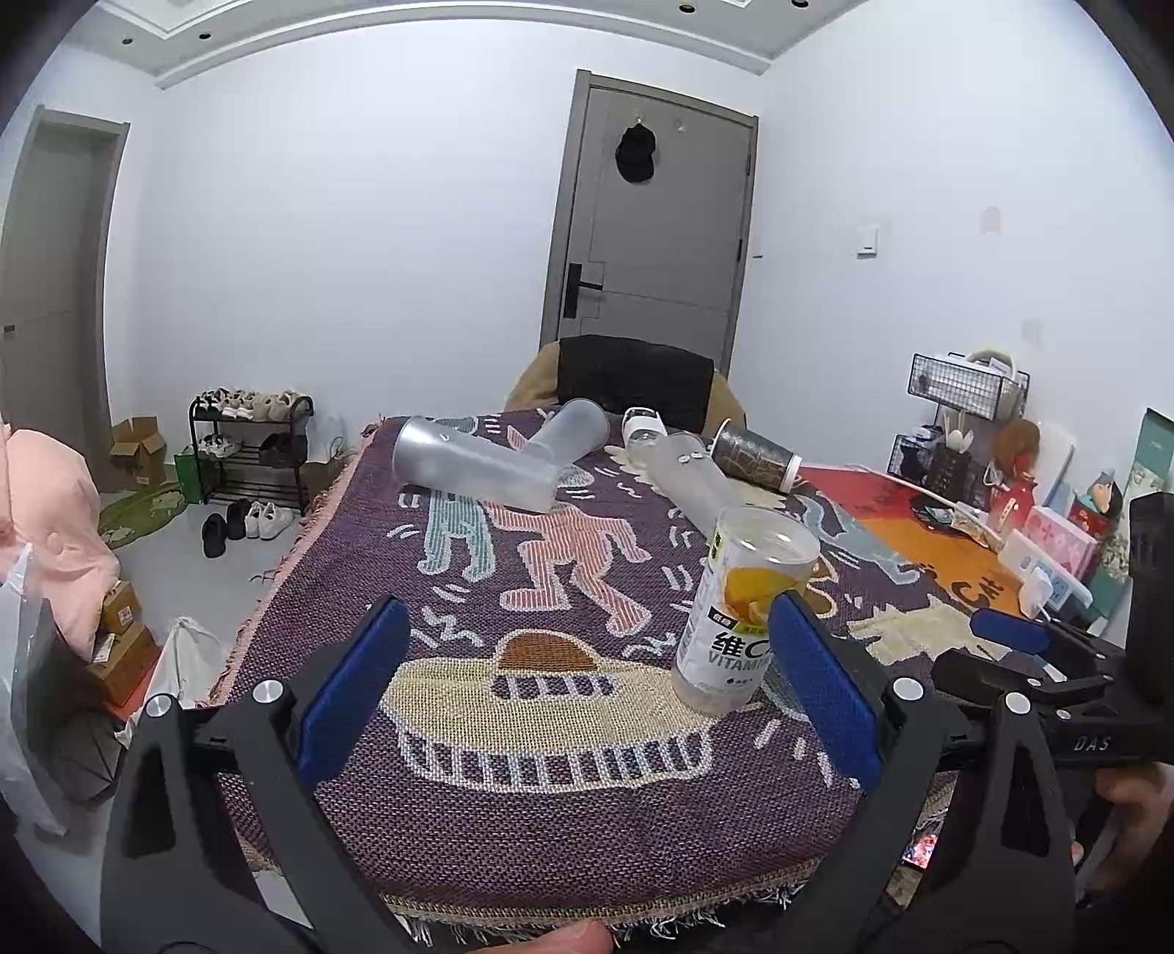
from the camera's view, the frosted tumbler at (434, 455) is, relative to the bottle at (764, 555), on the left.
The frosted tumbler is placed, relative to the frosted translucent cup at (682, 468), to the left in this shot.
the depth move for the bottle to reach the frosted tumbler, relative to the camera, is farther
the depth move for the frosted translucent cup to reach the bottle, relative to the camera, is closer
